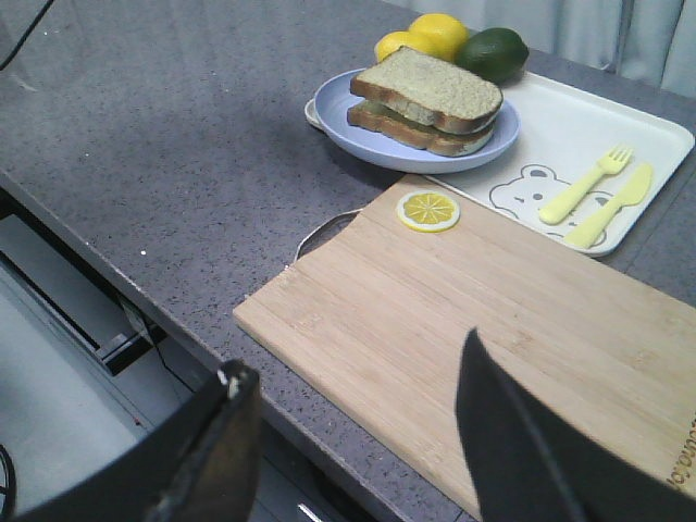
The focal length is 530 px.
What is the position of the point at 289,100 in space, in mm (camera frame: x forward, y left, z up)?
(677, 69, 187)

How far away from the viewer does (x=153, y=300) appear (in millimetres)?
451

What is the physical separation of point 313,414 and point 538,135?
418 mm

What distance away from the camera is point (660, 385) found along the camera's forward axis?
369 mm

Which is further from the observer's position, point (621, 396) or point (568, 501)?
point (621, 396)

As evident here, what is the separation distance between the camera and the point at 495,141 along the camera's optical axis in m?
0.56

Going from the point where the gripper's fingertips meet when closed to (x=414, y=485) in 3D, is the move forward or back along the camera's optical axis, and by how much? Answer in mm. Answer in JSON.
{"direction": "forward", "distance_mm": 223}

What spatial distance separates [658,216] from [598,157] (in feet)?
0.32

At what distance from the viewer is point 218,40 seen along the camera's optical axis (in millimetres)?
802

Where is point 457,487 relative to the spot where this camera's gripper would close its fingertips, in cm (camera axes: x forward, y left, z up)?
(20.7, -6.4, -11.1)

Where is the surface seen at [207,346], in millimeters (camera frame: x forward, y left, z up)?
(417, 107, -76)

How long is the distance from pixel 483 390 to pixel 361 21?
84.2cm

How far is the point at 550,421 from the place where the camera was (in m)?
0.08

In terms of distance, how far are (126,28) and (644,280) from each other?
790mm

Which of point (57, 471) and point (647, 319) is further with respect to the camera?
point (57, 471)

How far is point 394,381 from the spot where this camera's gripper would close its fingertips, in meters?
0.27

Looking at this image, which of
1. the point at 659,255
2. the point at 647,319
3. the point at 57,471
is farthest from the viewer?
the point at 57,471

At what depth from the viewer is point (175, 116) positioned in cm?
65.2

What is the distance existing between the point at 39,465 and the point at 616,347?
1.28 metres

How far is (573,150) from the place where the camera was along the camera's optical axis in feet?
1.94

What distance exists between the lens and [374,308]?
420mm

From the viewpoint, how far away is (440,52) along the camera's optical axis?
2.242 feet

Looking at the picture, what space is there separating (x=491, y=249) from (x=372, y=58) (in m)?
0.41

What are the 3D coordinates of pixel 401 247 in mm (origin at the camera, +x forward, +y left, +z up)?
(467, -50, 1)

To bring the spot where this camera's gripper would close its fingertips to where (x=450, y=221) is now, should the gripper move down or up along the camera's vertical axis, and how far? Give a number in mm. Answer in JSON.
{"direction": "up", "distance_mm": 57}

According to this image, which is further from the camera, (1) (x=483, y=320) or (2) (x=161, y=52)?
(2) (x=161, y=52)

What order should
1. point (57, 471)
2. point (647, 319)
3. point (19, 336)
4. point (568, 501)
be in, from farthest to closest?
point (19, 336) > point (57, 471) > point (647, 319) > point (568, 501)
